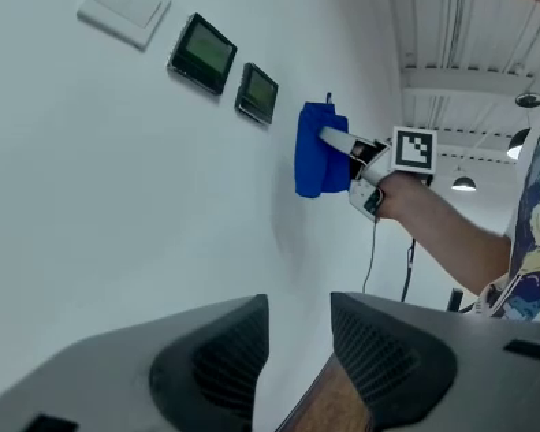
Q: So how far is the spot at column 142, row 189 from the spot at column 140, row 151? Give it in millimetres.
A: 44
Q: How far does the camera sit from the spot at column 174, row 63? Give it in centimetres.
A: 20.1
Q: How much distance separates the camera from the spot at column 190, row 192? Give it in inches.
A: 10.8
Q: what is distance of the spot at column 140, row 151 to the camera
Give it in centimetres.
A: 21.1
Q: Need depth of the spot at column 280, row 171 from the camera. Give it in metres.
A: 0.415
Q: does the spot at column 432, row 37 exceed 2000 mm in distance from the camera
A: Nope
